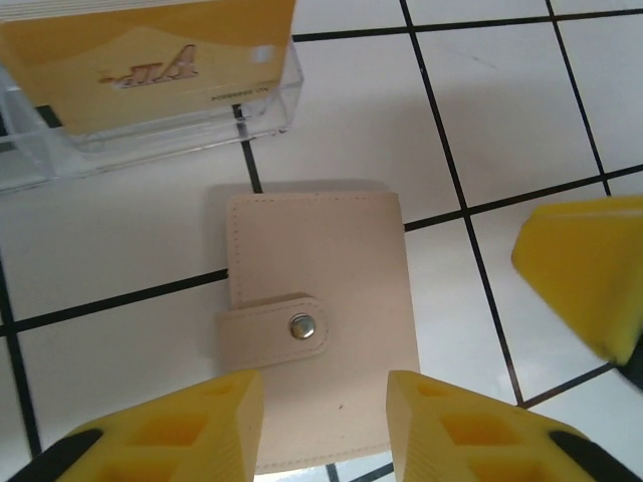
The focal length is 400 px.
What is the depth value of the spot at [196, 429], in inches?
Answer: Around 2.8 in.
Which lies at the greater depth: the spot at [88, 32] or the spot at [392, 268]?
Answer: The spot at [392, 268].
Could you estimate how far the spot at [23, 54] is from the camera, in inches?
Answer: Around 4.4 in.
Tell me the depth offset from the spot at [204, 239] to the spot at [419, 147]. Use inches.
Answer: Around 1.3 in.
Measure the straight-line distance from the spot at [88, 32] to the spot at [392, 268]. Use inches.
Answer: Around 5.2 in.
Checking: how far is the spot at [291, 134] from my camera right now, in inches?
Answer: Around 7.1 in.
